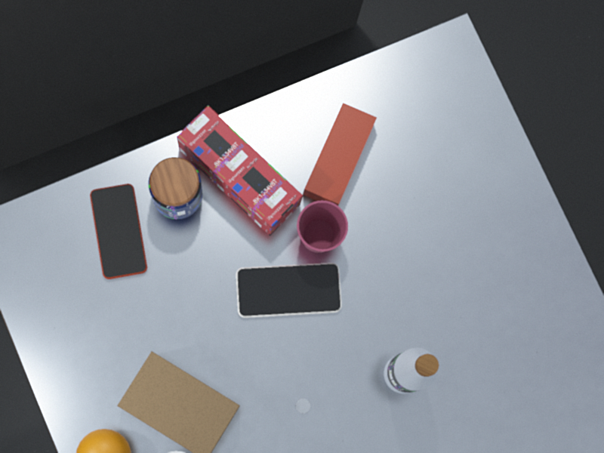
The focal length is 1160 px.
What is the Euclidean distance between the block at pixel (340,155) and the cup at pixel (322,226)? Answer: around 0.11 m
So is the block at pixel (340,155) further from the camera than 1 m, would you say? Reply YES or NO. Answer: YES
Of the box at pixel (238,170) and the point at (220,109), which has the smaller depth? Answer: the box at pixel (238,170)
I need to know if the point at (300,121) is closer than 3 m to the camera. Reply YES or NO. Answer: YES
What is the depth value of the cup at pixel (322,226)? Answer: around 1.82 m
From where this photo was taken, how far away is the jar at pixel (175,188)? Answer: around 1.71 m
